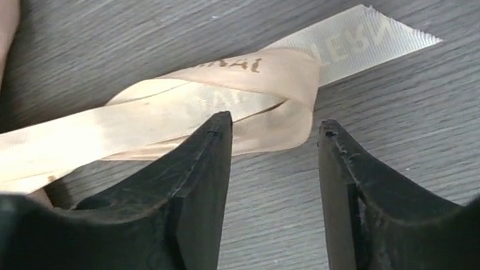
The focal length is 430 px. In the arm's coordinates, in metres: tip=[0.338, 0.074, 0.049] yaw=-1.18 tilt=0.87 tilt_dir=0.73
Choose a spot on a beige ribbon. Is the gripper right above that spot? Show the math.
Beige ribbon: pixel (262, 83)
Going straight down, the gripper lands at: (302, 114)
Gap right in the image ≈ -0.015 m
Gap up in the image ≈ 0.014 m
Image right, in the arm's axes = (cos(yaw), sin(yaw)) = (cos(-1.18), sin(-1.18)) = (0.381, -0.925)
Image up, in the arm's axes = (-sin(yaw), cos(yaw)) = (0.925, 0.381)
Move = gap right · image right + gap up · image up = -0.015 · (0.381, -0.925) + 0.014 · (0.925, 0.381) = (0.007, 0.019) m
Target = tip + move = (0.338, 0.074) + (0.007, 0.019) = (0.345, 0.093) m
Length of the move = √(0.007² + 0.019²) = 0.02025 m
Lined up (within 0.02 m)? 0.02025 ≥ 0.02, so no
